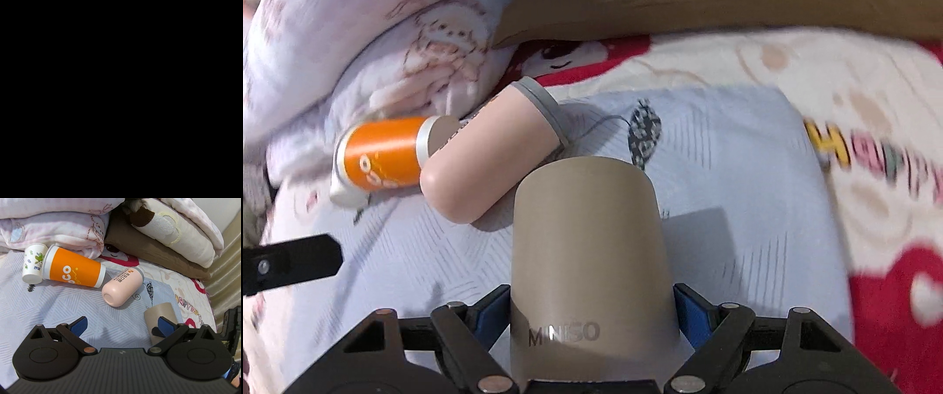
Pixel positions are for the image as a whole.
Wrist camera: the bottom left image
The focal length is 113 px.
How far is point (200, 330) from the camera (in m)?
0.074
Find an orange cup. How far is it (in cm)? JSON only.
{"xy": [74, 268], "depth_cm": 20.8}
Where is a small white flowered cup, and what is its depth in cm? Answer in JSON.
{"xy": [34, 264], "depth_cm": 17.9}
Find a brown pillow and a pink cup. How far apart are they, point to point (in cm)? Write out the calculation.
Brown pillow: pixel (150, 248), depth ~ 40.1 cm
Pink cup: pixel (122, 287), depth ~ 24.0 cm
Gap across the image ~ 19.2 cm
Depth gap = 40.1 - 24.0 = 16.1 cm
Straight-line distance = sqrt(gap across the image**2 + depth gap**2) = sqrt(19.2**2 + 16.1**2) = 25.1 cm
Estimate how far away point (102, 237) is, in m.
0.290
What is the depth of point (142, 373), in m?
0.042
